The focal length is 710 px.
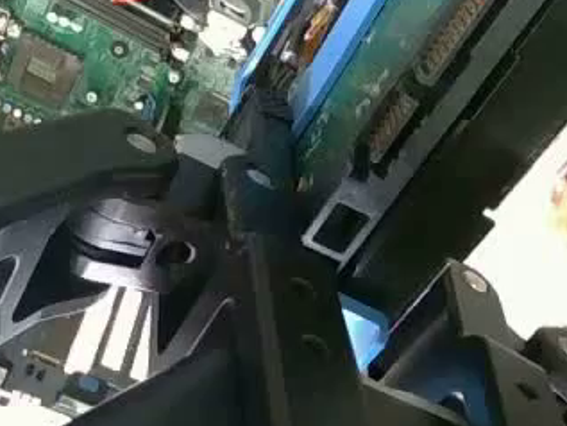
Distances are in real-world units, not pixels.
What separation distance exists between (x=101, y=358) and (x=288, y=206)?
1.287 ft

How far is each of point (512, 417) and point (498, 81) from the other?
0.177 ft

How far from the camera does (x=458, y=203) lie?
12.5 cm

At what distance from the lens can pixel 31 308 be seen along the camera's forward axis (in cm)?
10.0

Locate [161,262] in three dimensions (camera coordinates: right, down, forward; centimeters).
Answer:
(-1.9, 0.7, 10.9)

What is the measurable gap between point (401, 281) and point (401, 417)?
49 mm

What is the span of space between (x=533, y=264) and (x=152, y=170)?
50.5 centimetres

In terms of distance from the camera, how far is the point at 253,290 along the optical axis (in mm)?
86

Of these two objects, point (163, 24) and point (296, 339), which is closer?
point (296, 339)

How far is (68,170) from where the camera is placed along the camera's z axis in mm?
94

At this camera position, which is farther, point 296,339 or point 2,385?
point 2,385

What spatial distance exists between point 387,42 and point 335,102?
17 mm

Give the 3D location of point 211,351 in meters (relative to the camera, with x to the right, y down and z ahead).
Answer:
(-0.008, 0.016, 0.082)

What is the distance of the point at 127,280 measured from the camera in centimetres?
10.9

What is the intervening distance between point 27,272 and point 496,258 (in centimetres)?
50.2

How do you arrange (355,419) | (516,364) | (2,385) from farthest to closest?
(2,385) → (516,364) → (355,419)

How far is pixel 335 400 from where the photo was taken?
0.07 m

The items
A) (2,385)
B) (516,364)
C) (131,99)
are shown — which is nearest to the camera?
(516,364)

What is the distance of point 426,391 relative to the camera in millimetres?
110

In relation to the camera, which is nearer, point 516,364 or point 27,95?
point 516,364

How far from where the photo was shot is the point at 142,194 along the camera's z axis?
0.10 m

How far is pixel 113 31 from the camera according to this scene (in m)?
0.45

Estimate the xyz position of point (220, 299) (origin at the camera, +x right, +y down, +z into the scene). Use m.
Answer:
(-0.009, 0.012, 0.100)
